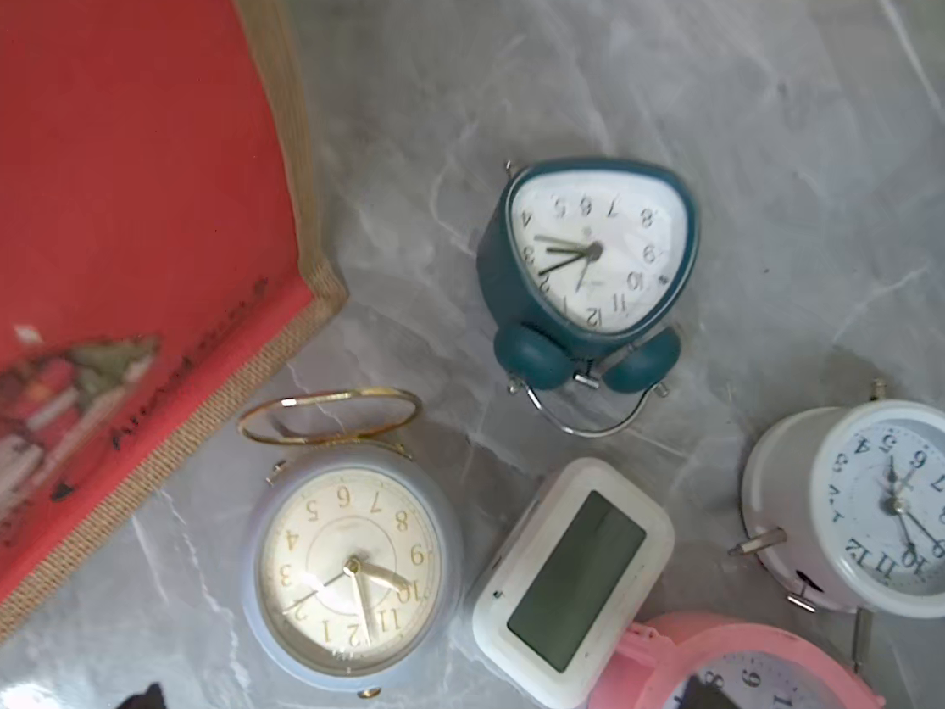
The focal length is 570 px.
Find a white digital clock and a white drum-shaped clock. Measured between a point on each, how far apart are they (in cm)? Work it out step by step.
White digital clock: pixel (569, 583), depth ~ 23.2 cm
White drum-shaped clock: pixel (873, 506), depth ~ 24.0 cm
Difference across the image ~ 13.3 cm
Depth difference = 24.0 - 23.2 = 0.8 cm
Total distance = sqrt(difference across the image**2 + depth difference**2) = sqrt(13.3**2 + 0.8**2) = 13.3 cm
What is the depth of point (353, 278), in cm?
28.7
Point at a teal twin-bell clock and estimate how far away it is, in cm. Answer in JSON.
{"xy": [589, 260], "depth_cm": 24.9}
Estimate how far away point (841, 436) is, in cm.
23.3
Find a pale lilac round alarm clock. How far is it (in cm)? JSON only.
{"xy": [351, 572], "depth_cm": 21.3}
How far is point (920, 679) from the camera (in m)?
0.260
